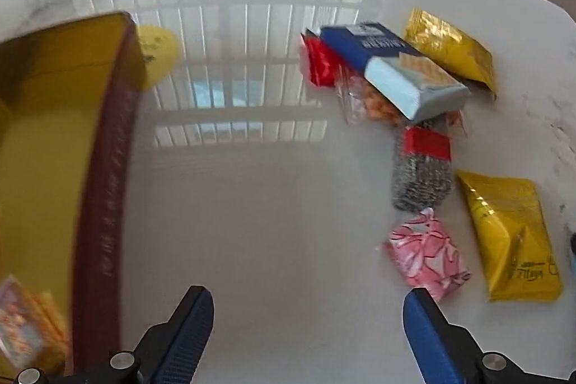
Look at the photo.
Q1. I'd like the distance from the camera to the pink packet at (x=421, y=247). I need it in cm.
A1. 16.9 cm

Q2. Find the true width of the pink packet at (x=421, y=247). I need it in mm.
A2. 32 mm

